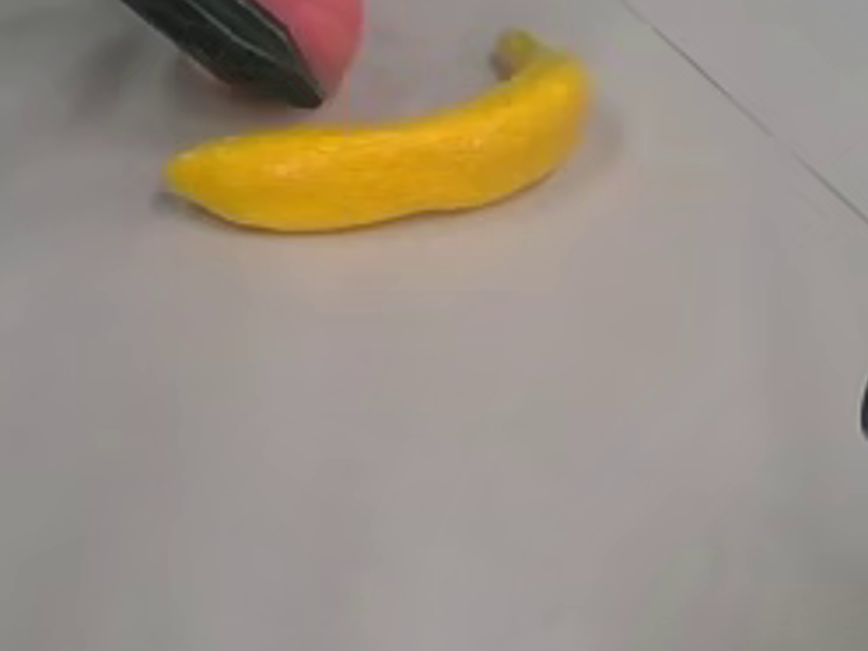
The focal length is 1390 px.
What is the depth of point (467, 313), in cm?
38.9
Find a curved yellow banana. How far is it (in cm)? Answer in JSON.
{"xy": [309, 180], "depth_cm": 40.2}
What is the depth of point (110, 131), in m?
0.446
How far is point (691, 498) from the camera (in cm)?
33.9
